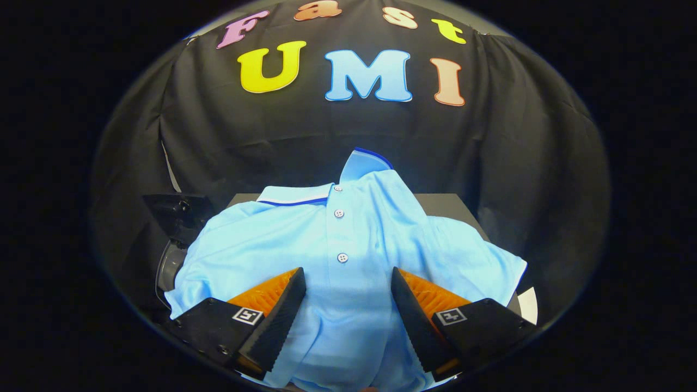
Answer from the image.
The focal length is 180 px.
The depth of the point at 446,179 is 83 cm.
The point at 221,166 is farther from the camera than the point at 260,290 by 59 cm.
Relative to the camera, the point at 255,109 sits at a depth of 60 cm.
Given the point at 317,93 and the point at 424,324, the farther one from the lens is the point at 317,93.
